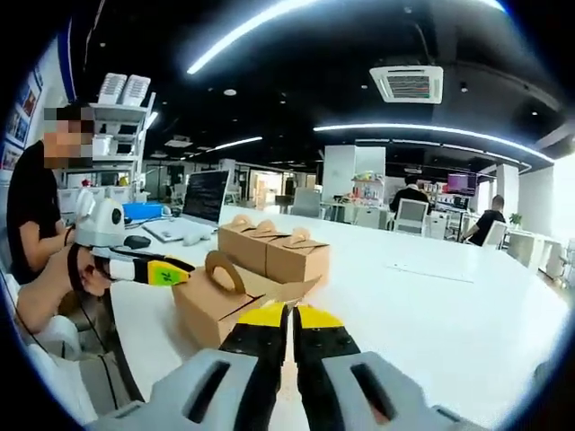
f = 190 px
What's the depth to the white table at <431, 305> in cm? Close to 26.4cm.
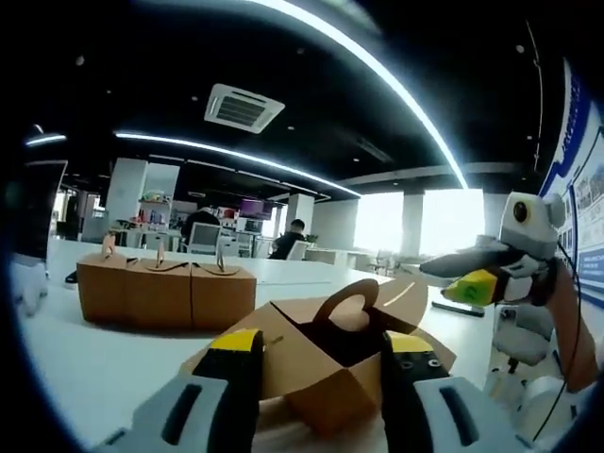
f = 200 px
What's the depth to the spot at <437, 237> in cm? Close to 398.4cm.
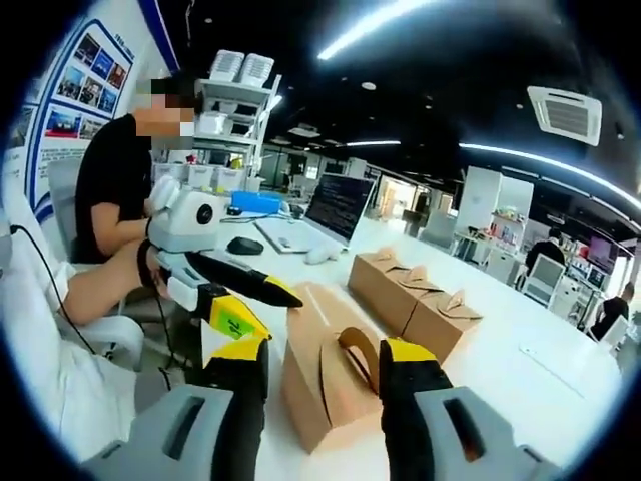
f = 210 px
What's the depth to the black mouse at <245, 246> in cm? Close to 52.8cm.
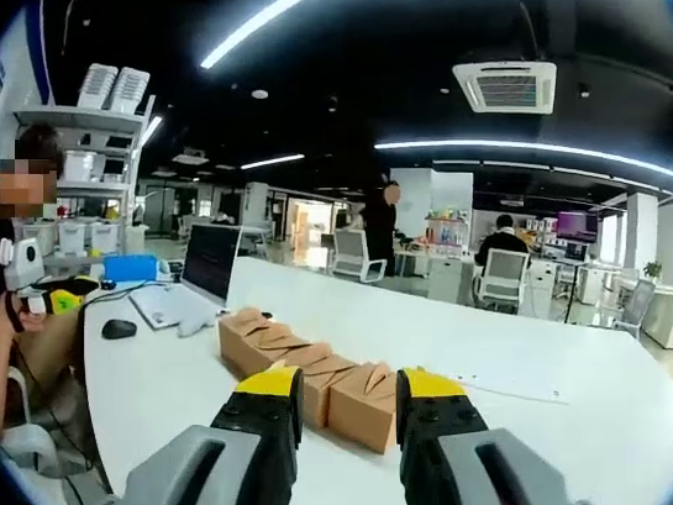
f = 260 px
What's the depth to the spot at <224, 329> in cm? Close to 46.9cm.
